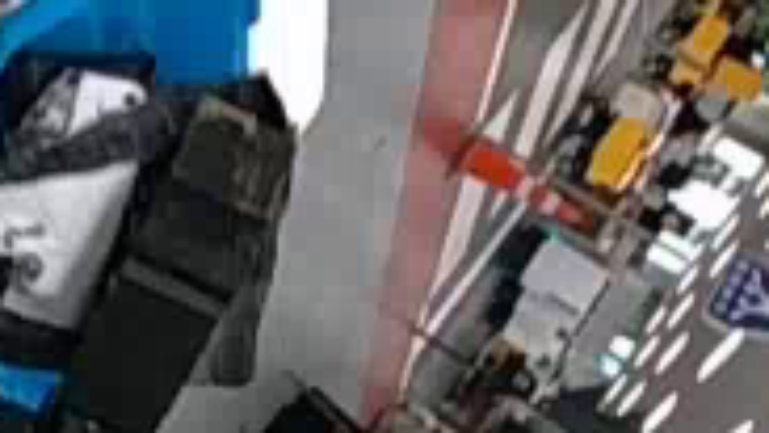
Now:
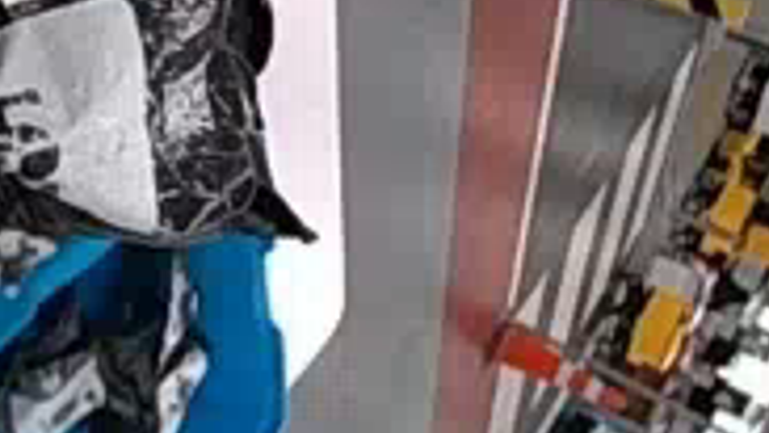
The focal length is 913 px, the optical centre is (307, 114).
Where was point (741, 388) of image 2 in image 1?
[688, 212]
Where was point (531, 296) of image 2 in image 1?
[500, 112]
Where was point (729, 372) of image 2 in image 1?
[679, 195]
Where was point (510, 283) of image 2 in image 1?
[481, 98]
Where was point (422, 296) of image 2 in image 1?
[394, 104]
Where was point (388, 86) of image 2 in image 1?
out of view
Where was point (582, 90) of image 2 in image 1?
out of view
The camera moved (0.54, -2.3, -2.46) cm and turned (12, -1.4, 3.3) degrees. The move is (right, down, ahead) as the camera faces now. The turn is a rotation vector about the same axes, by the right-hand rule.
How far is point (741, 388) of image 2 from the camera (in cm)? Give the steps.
Match in image 1: (688, 212)
Lens distortion: small
Corrected for the turn = (688, 212) rotated by (-12, 1.4, -3.3) degrees = (743, 390)
Parallax in x = 743 - 741 = 2 px, too small to triangulate
Depth by eye ≈ 874.0 cm
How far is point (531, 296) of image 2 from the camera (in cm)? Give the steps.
Match in image 1: (500, 112)
Lens distortion: small
Corrected for the turn = (500, 112) rotated by (-12, 1.4, -3.3) degrees = (533, 294)
Parallax in x = 533 - 531 = 2 px, too small to triangulate
Depth by eye ≈ 553.0 cm
